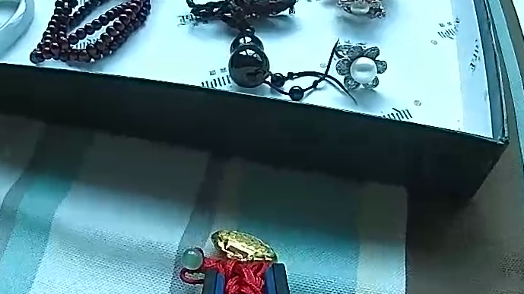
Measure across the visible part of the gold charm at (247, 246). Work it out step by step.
True span ≈ 2.0 cm
Opposite edges: (212, 240), (274, 252)
Span in the image = √((274 - 212)² + (252 - 240)²) = 63 px
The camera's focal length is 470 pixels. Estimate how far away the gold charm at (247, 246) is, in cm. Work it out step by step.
Depth = focal length · true span / span in the image = 470 · 2.0 / 63 = 14.9 cm
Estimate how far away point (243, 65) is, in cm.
18.4
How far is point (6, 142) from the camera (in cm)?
18.5
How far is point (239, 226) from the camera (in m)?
0.159
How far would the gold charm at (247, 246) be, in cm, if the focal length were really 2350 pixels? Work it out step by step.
Depth = focal length · true span / span in the image = 2350 · 2.0 / 63 = 74.6 cm
